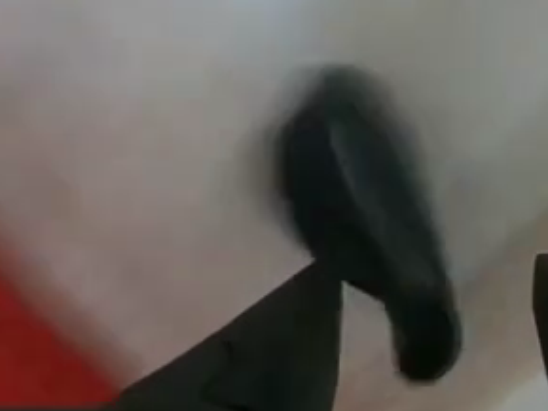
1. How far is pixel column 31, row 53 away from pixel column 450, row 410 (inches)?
~4 inches.
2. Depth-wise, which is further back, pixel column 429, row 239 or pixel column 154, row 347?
Pixel column 154, row 347.
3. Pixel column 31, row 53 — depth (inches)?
~5 inches.
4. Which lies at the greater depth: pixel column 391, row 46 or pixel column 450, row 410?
Pixel column 450, row 410.
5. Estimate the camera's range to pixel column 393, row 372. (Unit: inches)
~5 inches.
